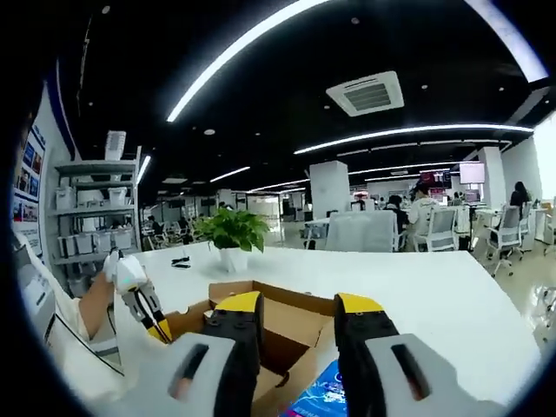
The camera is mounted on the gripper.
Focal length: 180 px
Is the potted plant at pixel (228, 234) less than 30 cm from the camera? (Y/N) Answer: N
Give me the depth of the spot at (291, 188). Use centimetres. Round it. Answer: approximately 510 cm
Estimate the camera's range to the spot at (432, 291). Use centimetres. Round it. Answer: approximately 42 cm
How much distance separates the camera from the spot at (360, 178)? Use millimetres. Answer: approximately 5174 mm
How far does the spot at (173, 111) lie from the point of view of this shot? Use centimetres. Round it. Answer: approximately 194 cm
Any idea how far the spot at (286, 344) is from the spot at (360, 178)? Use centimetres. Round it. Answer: approximately 547 cm
